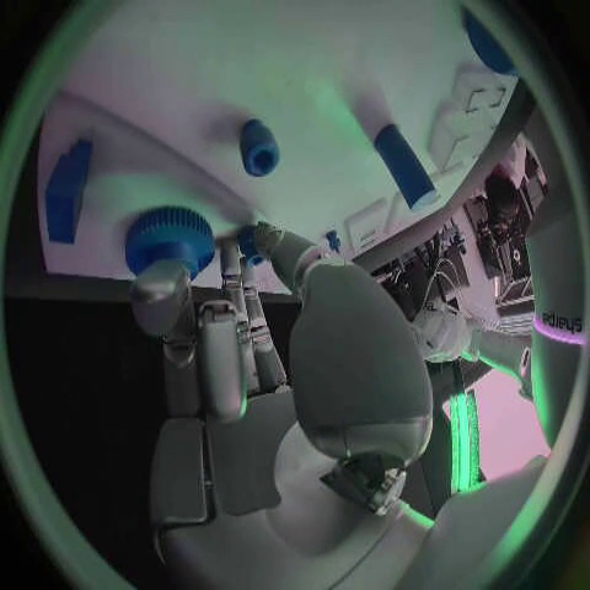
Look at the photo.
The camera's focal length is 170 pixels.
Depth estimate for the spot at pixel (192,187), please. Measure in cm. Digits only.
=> 7.4
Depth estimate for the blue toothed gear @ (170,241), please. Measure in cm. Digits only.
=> 8.2
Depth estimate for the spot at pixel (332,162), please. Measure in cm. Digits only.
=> 9.3
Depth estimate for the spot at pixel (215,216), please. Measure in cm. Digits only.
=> 10.1
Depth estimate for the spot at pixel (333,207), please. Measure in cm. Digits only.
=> 14.3
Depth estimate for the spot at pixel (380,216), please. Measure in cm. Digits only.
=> 18.3
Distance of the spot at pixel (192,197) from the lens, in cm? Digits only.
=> 8.0
